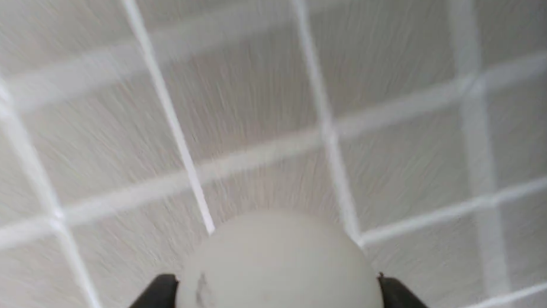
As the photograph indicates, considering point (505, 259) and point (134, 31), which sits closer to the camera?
point (134, 31)

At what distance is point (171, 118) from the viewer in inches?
6.88

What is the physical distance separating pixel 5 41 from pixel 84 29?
0.024 m

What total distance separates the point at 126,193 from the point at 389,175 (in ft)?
0.299

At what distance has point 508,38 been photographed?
0.569 feet

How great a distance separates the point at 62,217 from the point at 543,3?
170 mm

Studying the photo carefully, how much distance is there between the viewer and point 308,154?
0.597ft

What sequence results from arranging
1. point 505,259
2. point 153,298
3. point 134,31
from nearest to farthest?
point 153,298 < point 134,31 < point 505,259

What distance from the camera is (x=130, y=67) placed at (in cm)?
16.8

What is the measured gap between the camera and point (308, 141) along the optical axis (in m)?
0.181

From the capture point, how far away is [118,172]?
7.05 inches

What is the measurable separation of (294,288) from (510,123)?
0.125 metres

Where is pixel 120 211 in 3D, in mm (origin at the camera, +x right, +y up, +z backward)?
(-53, -20, -183)

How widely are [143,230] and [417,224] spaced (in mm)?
98

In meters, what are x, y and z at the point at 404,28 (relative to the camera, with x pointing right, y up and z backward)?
(0.041, 0.039, -0.171)

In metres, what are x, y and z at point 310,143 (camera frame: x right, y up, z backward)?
(0.012, 0.003, -0.181)

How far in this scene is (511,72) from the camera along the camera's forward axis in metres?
0.177

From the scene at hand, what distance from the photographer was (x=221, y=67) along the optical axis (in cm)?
17.0

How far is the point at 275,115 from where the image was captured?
177 mm

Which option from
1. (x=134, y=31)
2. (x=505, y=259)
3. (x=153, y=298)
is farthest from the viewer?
(x=505, y=259)

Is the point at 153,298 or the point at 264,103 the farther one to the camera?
the point at 264,103

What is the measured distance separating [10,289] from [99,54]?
92 millimetres

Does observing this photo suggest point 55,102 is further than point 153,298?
Yes
